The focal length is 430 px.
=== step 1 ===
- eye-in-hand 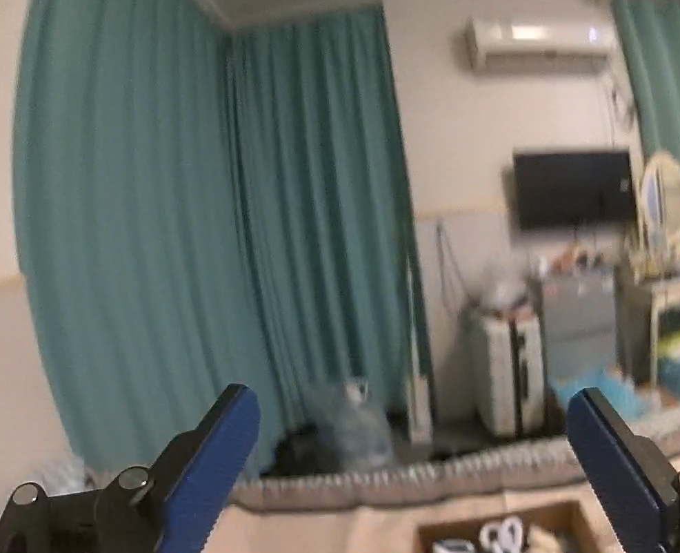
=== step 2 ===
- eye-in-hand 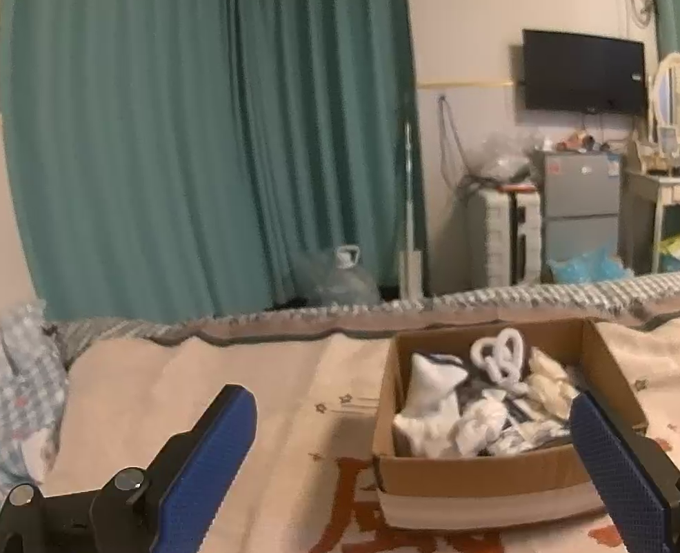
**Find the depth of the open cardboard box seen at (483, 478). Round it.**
The camera is 1 foot from the open cardboard box seen at (483, 478).

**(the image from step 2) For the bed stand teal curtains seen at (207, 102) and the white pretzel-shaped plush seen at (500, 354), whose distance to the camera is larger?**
The bed stand teal curtains is deeper.

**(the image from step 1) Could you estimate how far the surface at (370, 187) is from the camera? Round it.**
Roughly 7 feet.

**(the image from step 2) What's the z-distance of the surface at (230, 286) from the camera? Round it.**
Approximately 6 feet.

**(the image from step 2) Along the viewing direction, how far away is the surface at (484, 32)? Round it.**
It's 6 feet away.

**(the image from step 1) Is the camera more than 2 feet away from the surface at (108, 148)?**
Yes.

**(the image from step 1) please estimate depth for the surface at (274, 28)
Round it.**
7 feet or so.

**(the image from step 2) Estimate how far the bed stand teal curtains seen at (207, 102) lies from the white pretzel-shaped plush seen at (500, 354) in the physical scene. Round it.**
Approximately 6 feet.

